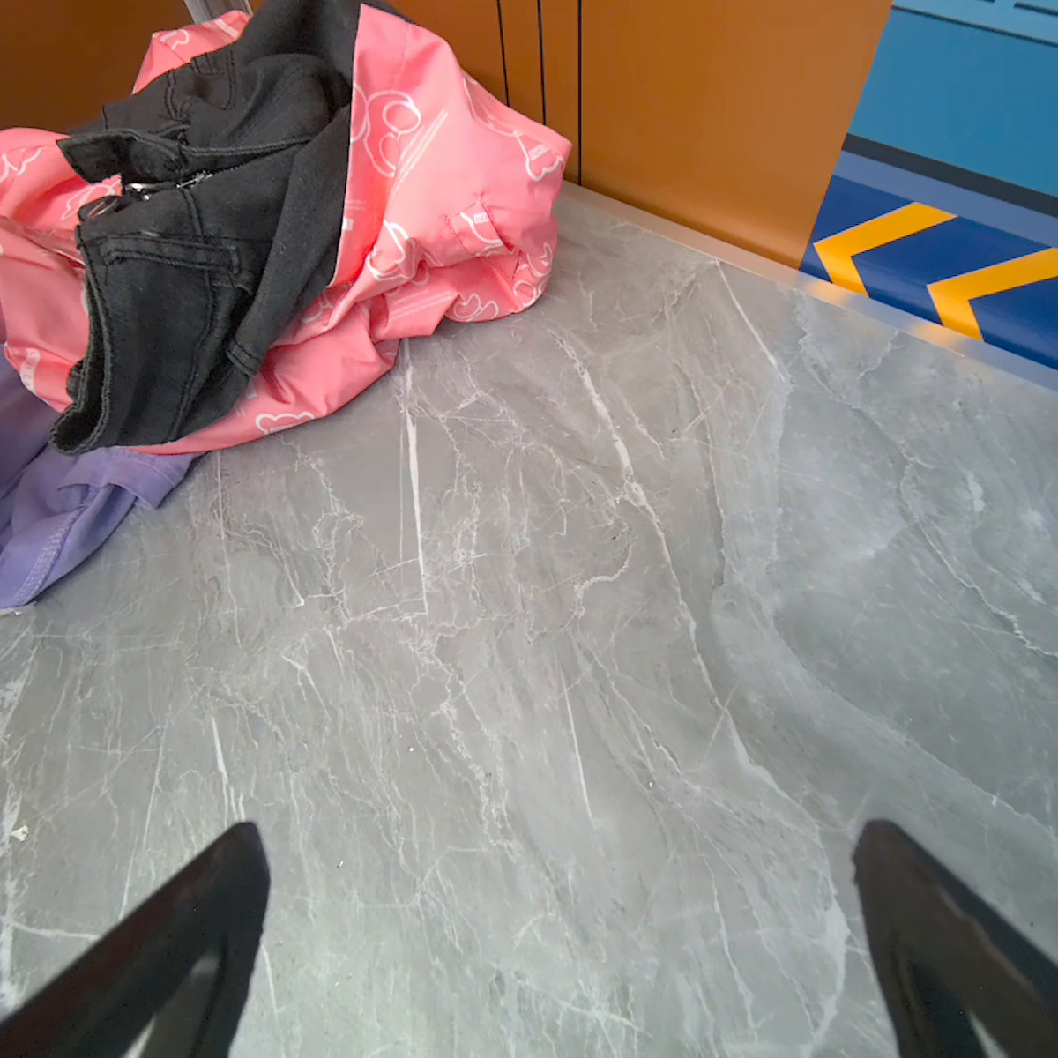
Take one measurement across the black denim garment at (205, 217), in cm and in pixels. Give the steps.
Actual size ~ 20.1 cm
Opposite edges: (199, 429), (210, 53)
Apparent size = sqrt((210 - 199)**2 + (429 - 53)**2) = 376 px
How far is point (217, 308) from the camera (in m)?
0.303
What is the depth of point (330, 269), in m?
0.324
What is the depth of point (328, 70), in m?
0.331
